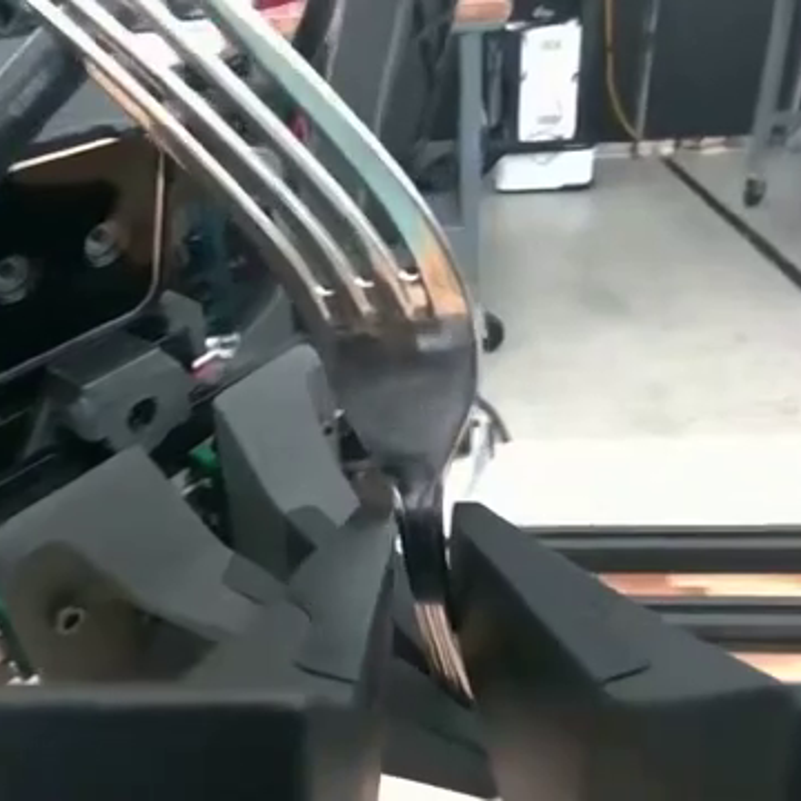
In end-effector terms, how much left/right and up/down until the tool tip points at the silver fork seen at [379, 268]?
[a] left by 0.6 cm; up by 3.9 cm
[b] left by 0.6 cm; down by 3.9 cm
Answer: [a]
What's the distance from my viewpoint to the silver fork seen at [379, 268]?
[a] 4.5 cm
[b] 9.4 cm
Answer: [b]
